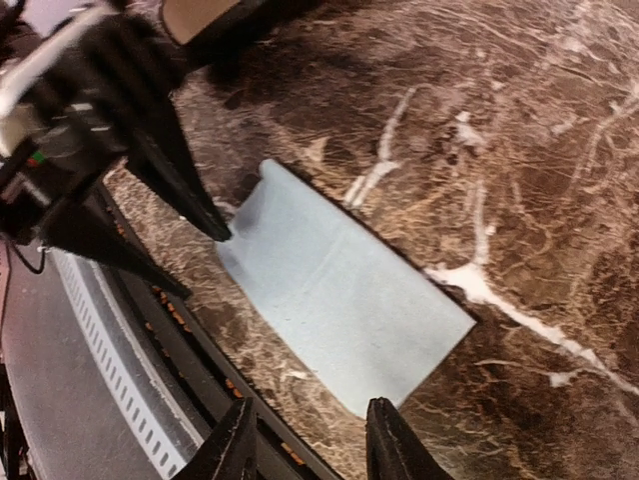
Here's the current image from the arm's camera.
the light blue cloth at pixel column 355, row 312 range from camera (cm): 15.3
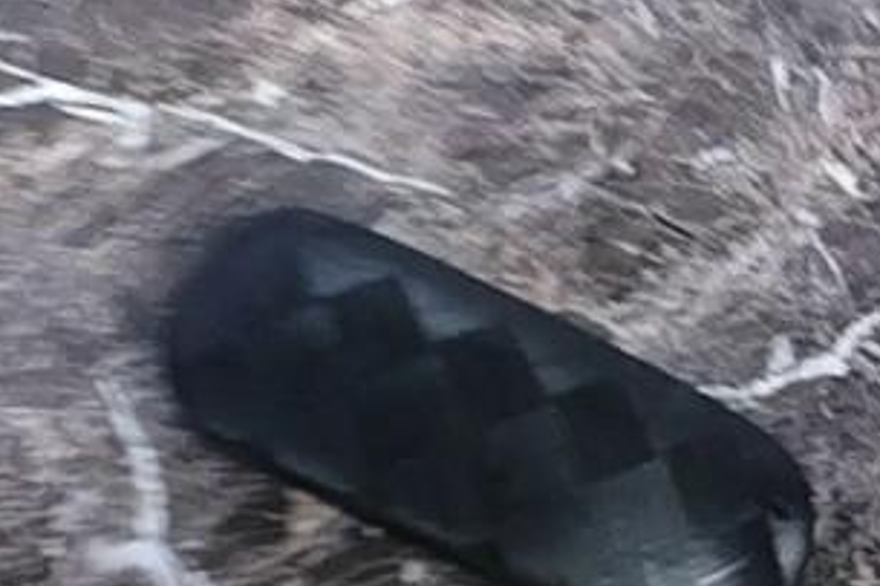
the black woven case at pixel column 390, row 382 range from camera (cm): 21.6
